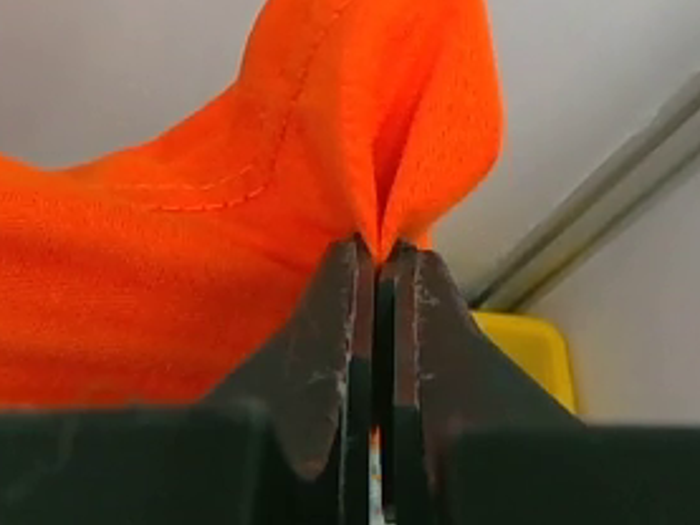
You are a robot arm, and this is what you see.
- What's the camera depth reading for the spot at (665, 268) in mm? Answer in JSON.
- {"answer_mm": 624}
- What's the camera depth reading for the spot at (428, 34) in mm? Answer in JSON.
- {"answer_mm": 135}
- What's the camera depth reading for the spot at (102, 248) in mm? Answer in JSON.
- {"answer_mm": 141}
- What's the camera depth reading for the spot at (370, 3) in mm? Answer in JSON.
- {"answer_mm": 135}
